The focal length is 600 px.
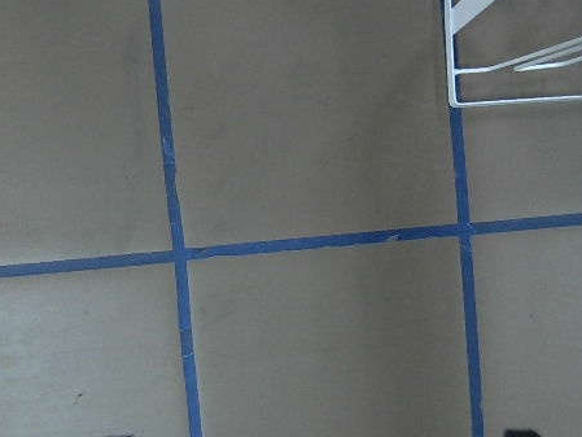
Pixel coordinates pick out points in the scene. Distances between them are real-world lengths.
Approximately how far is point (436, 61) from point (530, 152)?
109 mm

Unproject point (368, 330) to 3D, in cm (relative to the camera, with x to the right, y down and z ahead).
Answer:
(6.5, 9.4, 50.6)

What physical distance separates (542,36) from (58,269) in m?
0.442

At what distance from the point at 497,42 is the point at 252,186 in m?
0.233

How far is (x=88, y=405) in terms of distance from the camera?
499 millimetres

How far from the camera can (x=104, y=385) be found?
49.9 cm

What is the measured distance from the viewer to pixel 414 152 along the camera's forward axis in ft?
1.651

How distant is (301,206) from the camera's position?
1.644ft

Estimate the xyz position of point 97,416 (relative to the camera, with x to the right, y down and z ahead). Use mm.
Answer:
(-163, 167, 500)

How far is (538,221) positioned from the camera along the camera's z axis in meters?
0.509

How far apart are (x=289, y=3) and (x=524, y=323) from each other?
1.081 feet

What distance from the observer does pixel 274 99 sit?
0.498 metres

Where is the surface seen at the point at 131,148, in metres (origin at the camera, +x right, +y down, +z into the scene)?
(-0.131, -0.058, 0.494)

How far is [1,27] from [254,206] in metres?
0.253

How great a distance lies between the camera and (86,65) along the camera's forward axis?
491 millimetres

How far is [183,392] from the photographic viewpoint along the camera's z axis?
1.646 ft

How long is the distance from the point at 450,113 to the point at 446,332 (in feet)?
0.598

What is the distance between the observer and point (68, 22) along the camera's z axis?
0.490 meters
